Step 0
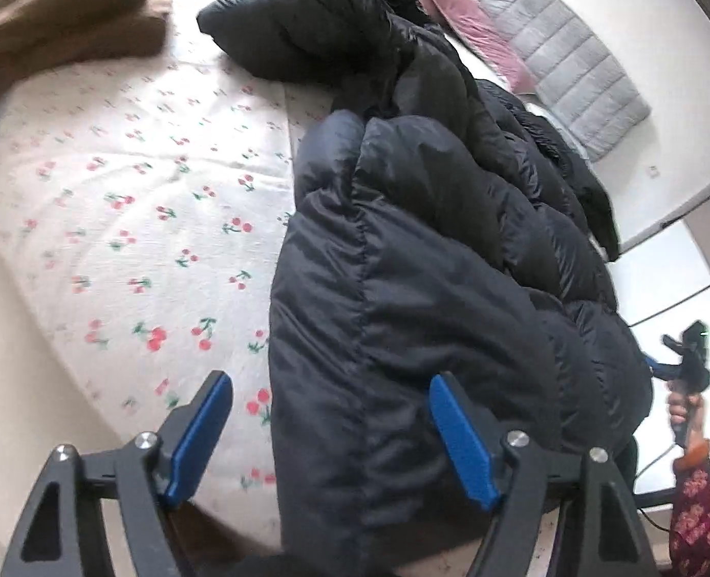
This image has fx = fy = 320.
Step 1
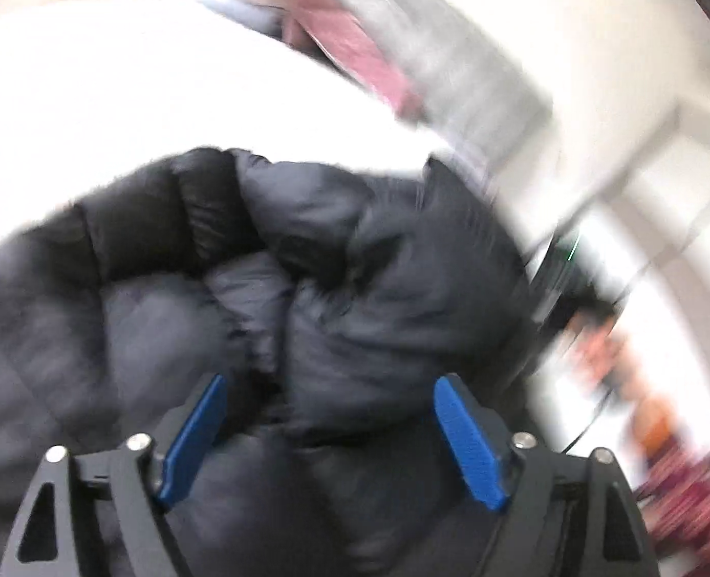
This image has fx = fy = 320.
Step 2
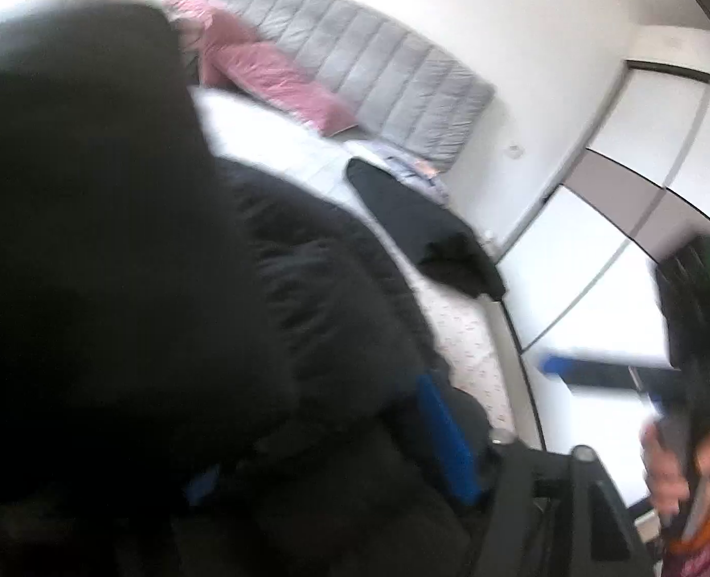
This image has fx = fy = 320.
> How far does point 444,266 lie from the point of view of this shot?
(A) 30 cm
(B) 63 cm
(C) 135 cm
(B) 63 cm
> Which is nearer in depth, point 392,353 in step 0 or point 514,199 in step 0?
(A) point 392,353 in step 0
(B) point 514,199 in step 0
(A) point 392,353 in step 0
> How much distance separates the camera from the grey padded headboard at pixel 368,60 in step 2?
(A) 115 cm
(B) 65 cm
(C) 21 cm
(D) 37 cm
(A) 115 cm
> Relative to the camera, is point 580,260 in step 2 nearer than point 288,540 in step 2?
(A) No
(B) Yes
(A) No
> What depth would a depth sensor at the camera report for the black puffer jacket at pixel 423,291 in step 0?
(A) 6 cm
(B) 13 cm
(B) 13 cm
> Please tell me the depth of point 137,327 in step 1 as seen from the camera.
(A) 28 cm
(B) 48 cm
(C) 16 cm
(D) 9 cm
(C) 16 cm
